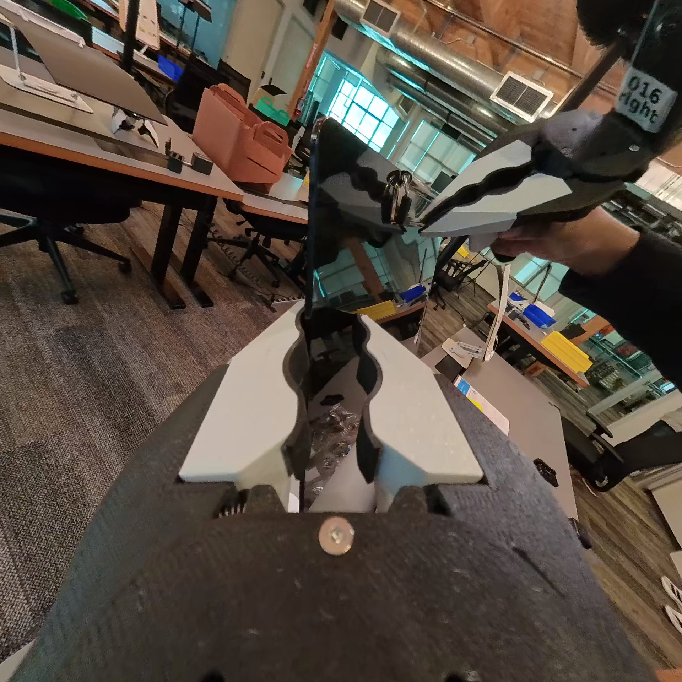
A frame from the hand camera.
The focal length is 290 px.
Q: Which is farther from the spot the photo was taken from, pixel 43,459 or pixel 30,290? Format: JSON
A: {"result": "pixel 30,290"}
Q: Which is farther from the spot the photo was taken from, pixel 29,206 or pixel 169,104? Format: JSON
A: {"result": "pixel 169,104"}
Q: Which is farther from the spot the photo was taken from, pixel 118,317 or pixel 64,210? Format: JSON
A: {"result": "pixel 118,317"}
